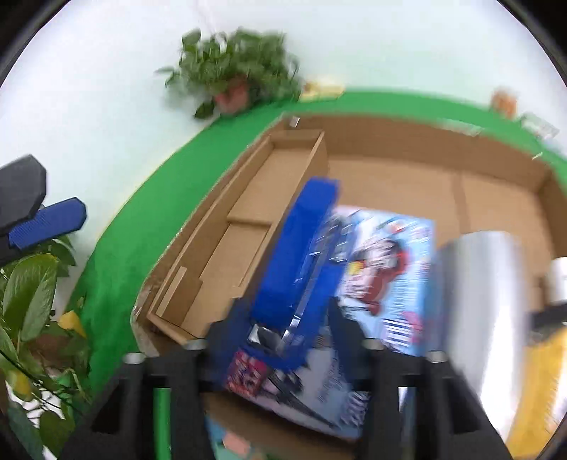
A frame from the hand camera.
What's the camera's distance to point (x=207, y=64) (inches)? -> 18.9
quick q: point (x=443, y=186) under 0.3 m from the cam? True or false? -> True
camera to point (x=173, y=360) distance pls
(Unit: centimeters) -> 6.5
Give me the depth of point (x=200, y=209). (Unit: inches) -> 7.5
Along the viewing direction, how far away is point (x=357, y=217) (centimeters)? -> 17.1
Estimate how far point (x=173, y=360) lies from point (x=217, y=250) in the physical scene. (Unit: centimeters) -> 13.8
